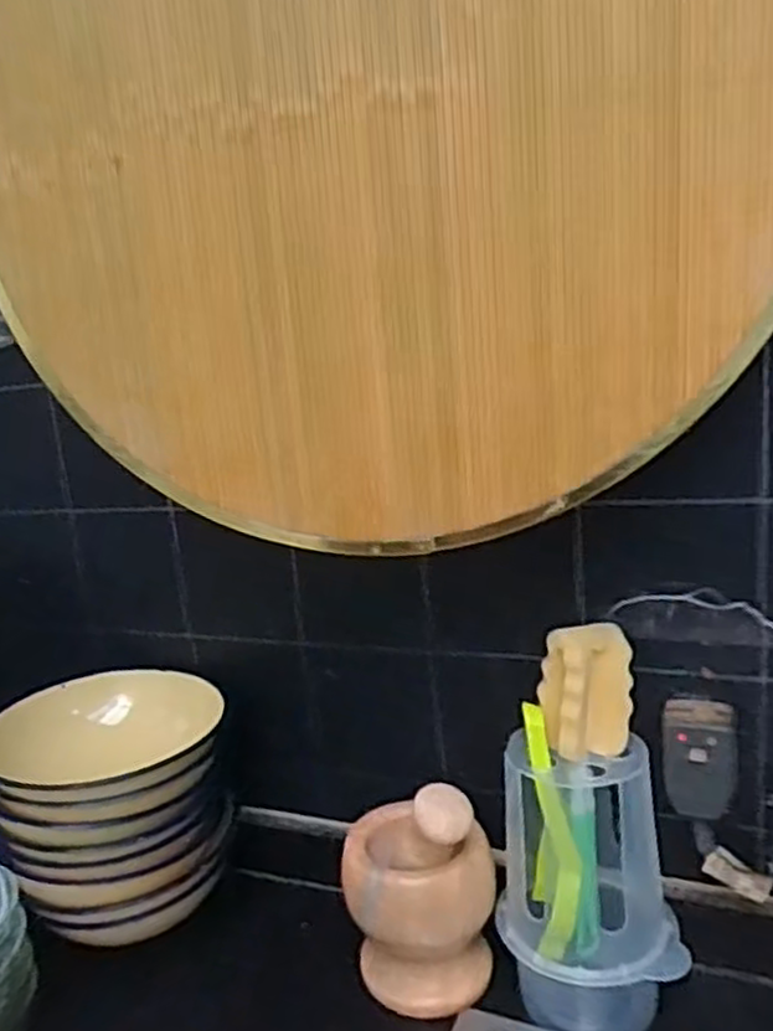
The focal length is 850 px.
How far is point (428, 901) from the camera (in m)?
0.554
